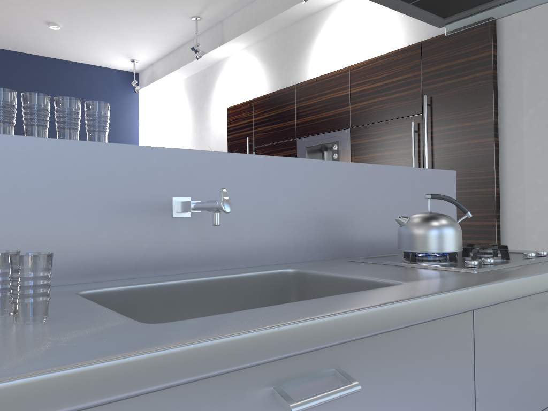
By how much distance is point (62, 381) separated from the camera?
1.89 ft

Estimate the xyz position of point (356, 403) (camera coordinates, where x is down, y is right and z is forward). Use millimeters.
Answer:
(388, 162, 928)

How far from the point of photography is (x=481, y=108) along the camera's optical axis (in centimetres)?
351

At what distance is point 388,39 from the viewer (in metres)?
4.27

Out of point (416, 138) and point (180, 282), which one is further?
point (416, 138)

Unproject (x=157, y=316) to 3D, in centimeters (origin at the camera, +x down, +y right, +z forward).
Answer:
(30, -32, 131)

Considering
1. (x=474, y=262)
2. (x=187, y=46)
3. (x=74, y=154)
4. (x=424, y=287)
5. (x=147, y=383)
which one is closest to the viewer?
(x=147, y=383)

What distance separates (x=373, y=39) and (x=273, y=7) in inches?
51.8

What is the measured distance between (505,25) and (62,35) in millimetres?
5422

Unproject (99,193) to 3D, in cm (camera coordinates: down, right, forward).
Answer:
(-3, -49, 133)

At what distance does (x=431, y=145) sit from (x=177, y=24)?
3778mm

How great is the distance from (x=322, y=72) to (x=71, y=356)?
4.66 m

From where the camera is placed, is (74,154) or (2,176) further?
(74,154)

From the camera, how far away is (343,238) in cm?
192

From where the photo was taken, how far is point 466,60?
360 cm

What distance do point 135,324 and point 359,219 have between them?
1324mm

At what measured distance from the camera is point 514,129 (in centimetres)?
339

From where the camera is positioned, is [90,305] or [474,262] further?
[474,262]

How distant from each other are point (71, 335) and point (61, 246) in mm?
594

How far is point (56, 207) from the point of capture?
1256mm

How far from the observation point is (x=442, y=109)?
12.4 feet

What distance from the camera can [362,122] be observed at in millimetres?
4433

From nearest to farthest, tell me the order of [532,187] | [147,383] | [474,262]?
1. [147,383]
2. [474,262]
3. [532,187]
